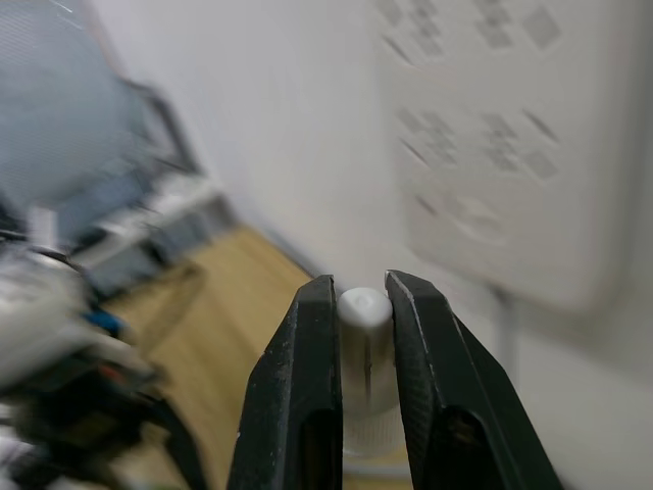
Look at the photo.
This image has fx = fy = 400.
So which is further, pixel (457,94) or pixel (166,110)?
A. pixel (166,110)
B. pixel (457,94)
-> A
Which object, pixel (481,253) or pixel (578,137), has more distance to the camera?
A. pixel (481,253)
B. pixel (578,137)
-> A
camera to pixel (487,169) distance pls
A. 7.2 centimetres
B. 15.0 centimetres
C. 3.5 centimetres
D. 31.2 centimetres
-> B
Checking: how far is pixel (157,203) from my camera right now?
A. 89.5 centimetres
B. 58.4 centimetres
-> A
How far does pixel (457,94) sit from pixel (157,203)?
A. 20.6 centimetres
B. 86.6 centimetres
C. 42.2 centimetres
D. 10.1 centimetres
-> B
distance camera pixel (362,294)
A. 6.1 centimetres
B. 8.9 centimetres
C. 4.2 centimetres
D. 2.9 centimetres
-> B
